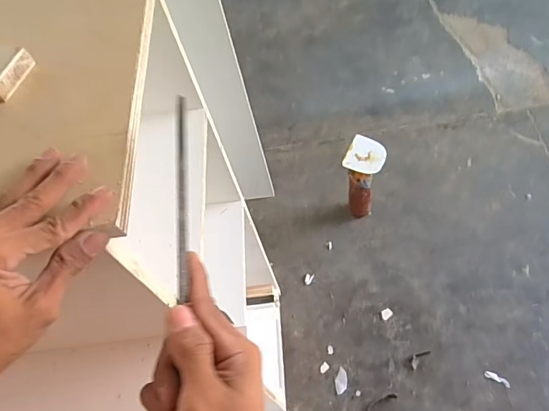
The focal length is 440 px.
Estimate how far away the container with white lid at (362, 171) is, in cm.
152.9
